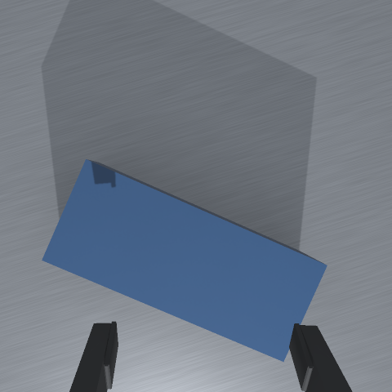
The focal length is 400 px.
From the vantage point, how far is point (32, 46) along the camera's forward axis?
0.555 feet

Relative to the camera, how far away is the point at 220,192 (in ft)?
0.589

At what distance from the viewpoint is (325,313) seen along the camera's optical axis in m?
0.186

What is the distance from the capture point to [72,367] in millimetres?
177

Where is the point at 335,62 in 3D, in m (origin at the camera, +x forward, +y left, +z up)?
(0.181, -0.062, 0.059)

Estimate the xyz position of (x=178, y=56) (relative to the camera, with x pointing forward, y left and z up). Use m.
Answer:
(0.175, 0.008, 0.061)

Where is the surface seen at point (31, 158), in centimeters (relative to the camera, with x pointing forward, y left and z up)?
(17.1, 7.2, 1.6)

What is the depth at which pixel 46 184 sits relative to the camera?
0.172 m

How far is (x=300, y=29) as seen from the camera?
0.588 ft

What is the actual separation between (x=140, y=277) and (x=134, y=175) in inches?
1.92

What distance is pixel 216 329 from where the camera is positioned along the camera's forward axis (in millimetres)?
150

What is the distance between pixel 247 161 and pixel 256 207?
0.021 metres

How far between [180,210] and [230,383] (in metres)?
0.091

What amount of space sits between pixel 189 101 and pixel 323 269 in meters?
0.089

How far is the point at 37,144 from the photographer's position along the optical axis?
17.1 cm

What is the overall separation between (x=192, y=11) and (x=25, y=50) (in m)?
0.074

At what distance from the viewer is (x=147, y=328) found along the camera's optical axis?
17.9 cm
